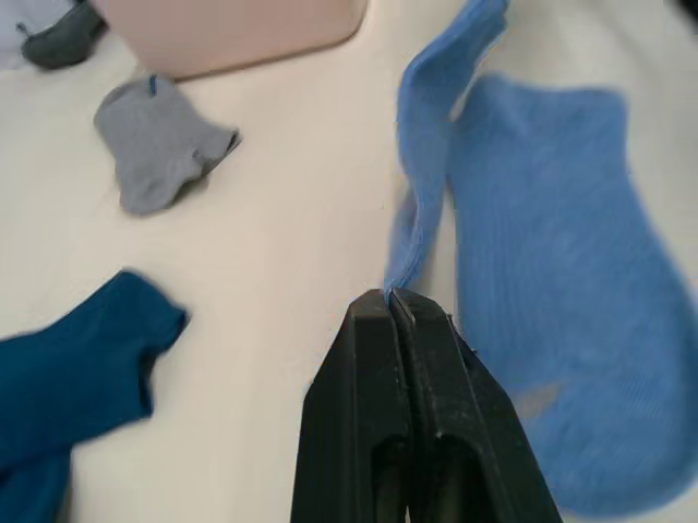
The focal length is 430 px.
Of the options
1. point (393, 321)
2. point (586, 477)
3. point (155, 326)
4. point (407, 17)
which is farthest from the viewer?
point (407, 17)

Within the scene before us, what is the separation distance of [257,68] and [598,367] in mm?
351

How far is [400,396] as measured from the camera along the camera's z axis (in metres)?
0.061

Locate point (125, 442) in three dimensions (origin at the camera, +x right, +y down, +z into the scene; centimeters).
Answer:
(-9.5, 8.0, 18.7)

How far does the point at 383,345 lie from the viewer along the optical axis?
0.070 metres

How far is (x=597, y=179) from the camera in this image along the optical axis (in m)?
0.194

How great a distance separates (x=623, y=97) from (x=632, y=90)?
11 mm

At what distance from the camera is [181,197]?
0.948 ft

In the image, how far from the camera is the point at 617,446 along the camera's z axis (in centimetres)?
13.1

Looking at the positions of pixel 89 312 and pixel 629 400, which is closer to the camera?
pixel 629 400

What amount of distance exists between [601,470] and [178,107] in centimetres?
37.3

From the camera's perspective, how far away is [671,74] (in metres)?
0.228

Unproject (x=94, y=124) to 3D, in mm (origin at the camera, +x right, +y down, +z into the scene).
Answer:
(-222, -119, 381)

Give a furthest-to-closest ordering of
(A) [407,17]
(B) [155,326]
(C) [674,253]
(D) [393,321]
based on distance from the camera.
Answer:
1. (A) [407,17]
2. (B) [155,326]
3. (C) [674,253]
4. (D) [393,321]

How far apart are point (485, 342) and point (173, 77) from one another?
1.243 feet

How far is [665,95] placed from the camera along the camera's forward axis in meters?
0.219

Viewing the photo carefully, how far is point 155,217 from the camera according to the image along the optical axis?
0.283 meters

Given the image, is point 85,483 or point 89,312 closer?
point 85,483

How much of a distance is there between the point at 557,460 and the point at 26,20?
80.0cm

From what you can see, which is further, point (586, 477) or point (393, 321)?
point (586, 477)

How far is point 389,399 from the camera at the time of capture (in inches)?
2.37

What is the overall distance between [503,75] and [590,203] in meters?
0.121

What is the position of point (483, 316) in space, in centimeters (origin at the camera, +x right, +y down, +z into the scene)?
(5.3, 2.2, 16.6)
